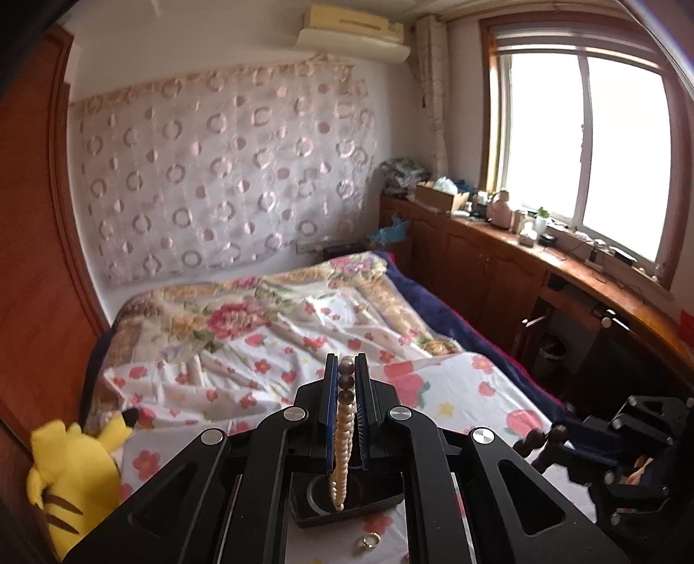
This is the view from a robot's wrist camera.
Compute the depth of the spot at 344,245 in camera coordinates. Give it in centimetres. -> 218 centimetres
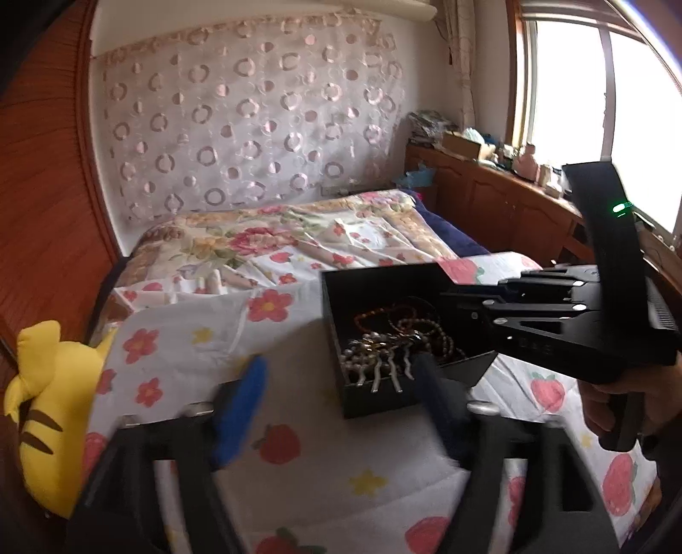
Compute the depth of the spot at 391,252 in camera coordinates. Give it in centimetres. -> 89 centimetres
